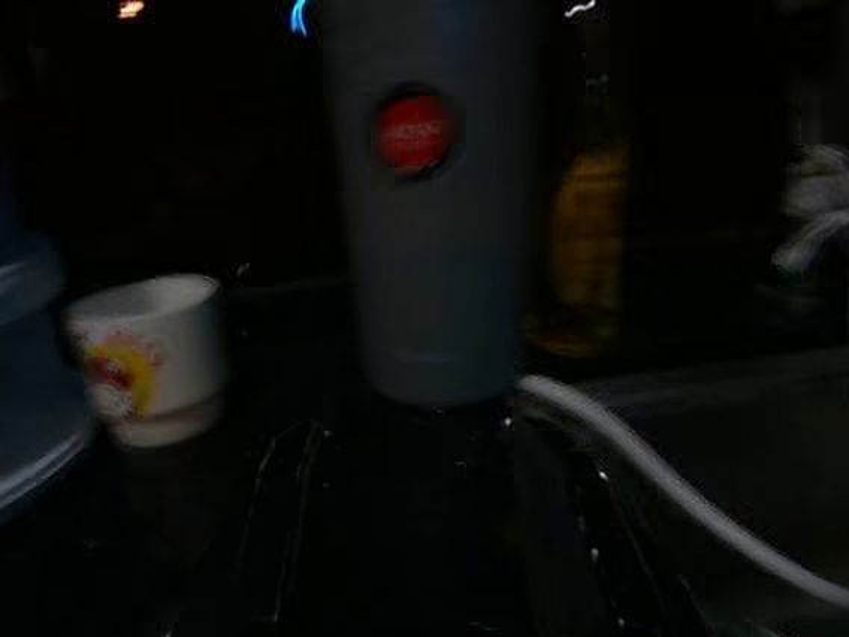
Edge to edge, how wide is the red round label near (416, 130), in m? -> around 0.040 m
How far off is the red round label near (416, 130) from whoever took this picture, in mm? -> around 330 mm
